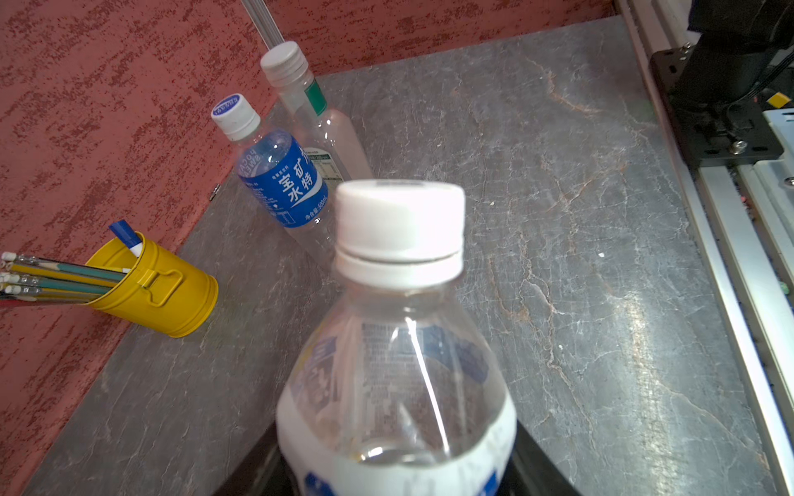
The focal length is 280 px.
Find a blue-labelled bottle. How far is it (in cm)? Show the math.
Position in the image: (274, 168)
Edge pixels: (258, 198), (307, 156)
Span in the image = sqrt((307 - 258)**2 + (198 - 156)**2) = 65 px
True span ~ 5.9 cm
Distance from the camera = focal length * true span / span in the image = 280 * 5.9 / 65 = 25.4 cm
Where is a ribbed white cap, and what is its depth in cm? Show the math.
Position in the image: (235, 116)
Edge pixels: (221, 129), (250, 105)
Span in the image = sqrt((250 - 221)**2 + (129 - 105)**2) = 38 px
True span ~ 2.9 cm
Distance from the camera = focal length * true span / span in the image = 280 * 2.9 / 38 = 21.4 cm
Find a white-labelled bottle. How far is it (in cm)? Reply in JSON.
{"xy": [324, 131], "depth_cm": 30.3}
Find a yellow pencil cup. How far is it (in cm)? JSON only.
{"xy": [163, 296], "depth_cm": 34.0}
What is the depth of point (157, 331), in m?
0.410
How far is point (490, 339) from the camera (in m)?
0.274
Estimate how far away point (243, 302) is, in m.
0.390
